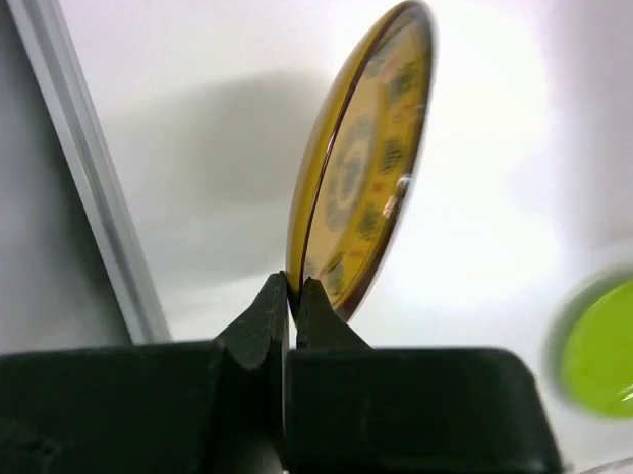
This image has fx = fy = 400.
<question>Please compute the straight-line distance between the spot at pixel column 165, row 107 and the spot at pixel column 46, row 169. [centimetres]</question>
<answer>9.6 centimetres.</answer>
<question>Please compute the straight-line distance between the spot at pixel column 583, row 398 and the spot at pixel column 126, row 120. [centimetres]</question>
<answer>48.3 centimetres.</answer>
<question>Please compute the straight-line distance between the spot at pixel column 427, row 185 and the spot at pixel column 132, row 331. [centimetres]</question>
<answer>26.6 centimetres.</answer>
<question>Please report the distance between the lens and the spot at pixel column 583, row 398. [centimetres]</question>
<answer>39.1 centimetres.</answer>
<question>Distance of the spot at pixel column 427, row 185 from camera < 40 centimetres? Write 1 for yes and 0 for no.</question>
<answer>1</answer>
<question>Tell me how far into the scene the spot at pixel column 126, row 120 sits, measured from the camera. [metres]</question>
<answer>0.283 metres.</answer>
